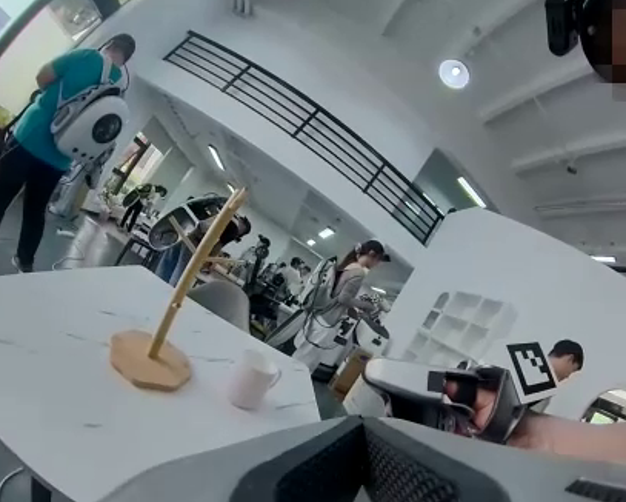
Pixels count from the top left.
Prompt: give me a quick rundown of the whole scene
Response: A white table in the foreground has a wooden mug tree and a light-coloured mug on it. Behind it is a bright, white-walled workspace where several people are standing, some wearing bulky backpack-style gear. A hand in a gripper device with a square black-and-white marker is at the lower right.

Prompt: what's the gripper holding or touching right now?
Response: It doesn't appear to be holding or touching anything.

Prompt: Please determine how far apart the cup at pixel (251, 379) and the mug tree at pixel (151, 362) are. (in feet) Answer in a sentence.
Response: It comes to 0.6 ft.

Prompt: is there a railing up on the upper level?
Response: Yes, a black one.

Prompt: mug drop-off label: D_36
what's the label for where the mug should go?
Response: D_36

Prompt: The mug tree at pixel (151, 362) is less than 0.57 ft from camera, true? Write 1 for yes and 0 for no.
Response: 0

